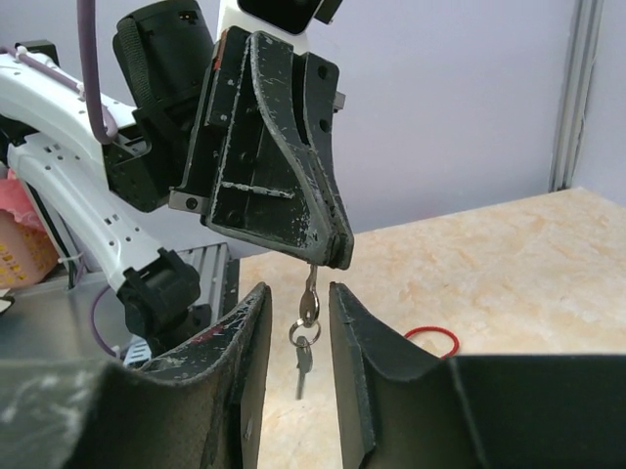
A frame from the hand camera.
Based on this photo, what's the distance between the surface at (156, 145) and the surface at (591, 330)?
About 514 mm, straight-line.

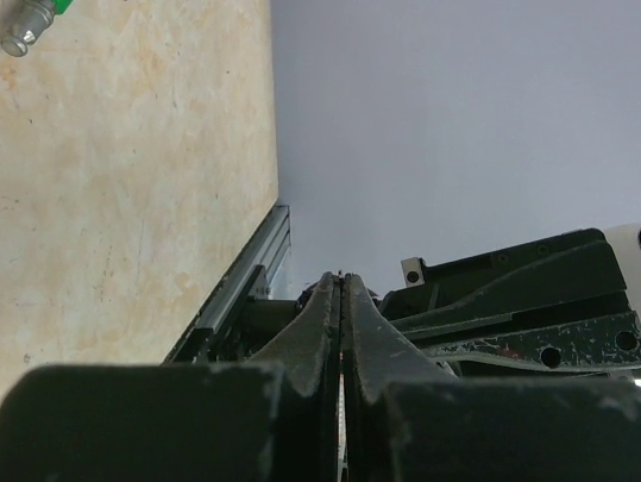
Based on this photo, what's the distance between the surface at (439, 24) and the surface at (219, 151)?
About 426 mm, straight-line.

